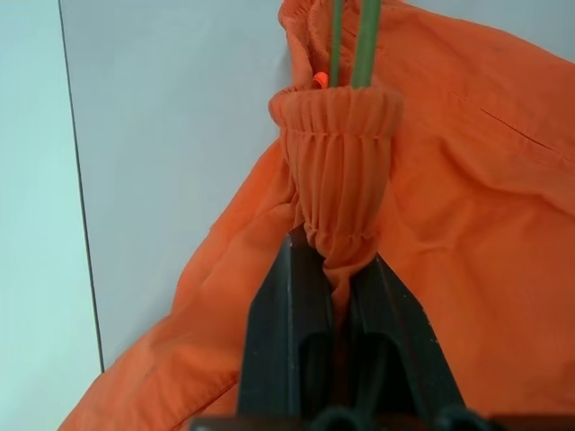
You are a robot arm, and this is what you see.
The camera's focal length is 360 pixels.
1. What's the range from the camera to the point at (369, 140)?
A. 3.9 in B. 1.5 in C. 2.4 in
C.
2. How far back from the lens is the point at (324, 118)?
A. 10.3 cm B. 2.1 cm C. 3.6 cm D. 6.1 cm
D.
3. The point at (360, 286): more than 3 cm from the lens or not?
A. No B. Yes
B.
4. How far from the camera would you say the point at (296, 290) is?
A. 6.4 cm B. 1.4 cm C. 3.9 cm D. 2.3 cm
A.
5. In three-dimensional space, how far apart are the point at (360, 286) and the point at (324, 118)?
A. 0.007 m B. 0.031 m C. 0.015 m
B.
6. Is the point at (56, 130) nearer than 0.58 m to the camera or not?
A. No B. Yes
B.
